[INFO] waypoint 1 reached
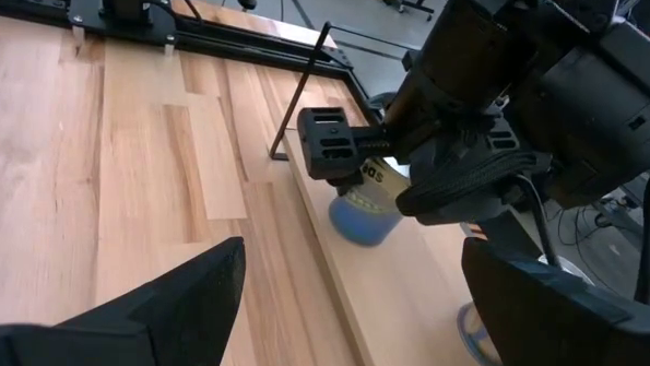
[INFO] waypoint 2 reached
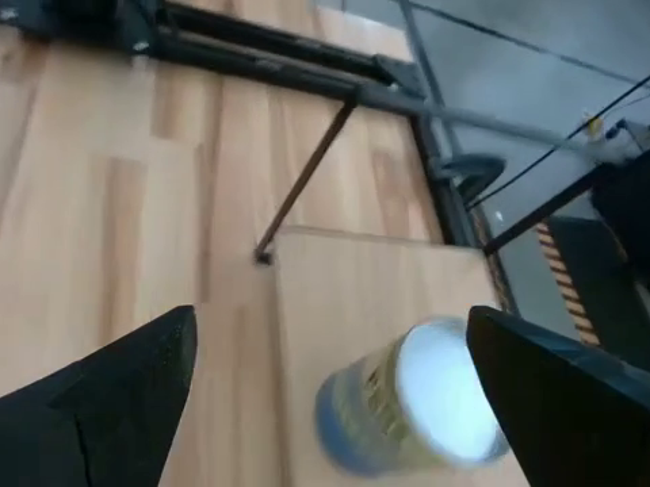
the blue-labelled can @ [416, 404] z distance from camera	19.1 centimetres
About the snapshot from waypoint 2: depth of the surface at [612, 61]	327.5 centimetres
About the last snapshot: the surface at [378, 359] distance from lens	21.8 centimetres
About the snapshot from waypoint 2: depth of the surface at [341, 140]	47.5 centimetres
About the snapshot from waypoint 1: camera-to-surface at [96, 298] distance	26.8 centimetres
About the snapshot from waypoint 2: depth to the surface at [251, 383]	30.9 centimetres
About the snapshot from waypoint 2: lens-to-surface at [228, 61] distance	44.6 centimetres
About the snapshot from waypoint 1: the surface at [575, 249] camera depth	223.5 centimetres
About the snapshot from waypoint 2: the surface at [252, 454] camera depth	28.6 centimetres
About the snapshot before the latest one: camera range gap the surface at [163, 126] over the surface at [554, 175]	23.1 centimetres
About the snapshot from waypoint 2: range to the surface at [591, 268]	194.0 centimetres
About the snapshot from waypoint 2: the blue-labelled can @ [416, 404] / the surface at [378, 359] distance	3.2 centimetres
